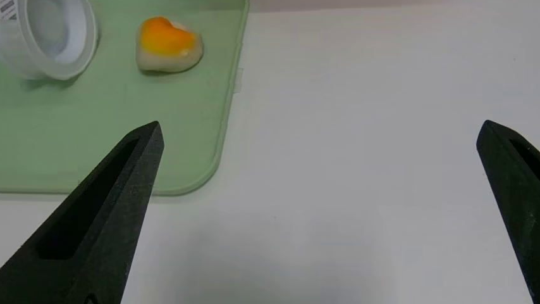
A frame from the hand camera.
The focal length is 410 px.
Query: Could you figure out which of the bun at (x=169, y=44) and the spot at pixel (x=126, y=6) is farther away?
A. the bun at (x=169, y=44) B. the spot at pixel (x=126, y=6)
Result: B. the spot at pixel (x=126, y=6)
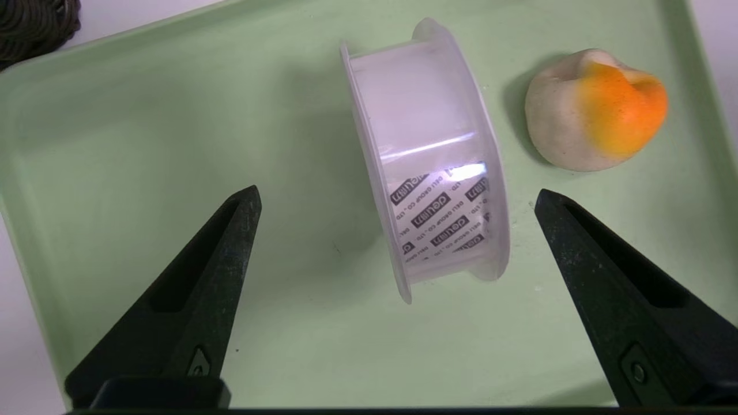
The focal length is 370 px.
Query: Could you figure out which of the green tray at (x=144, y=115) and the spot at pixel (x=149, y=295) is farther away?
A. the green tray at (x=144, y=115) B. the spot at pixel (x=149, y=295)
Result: A. the green tray at (x=144, y=115)
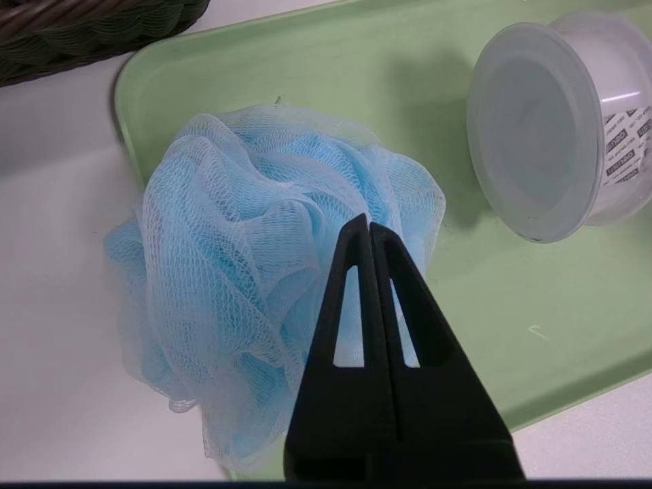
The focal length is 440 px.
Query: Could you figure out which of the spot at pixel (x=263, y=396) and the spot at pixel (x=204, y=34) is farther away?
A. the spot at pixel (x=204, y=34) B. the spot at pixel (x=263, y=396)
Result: A. the spot at pixel (x=204, y=34)
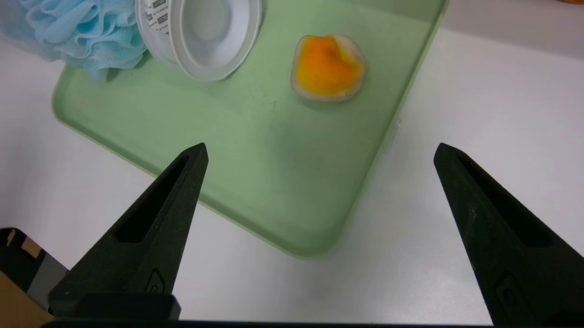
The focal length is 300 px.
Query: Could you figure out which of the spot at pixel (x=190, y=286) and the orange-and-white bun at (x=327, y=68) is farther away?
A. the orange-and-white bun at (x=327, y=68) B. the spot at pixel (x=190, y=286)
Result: B. the spot at pixel (x=190, y=286)
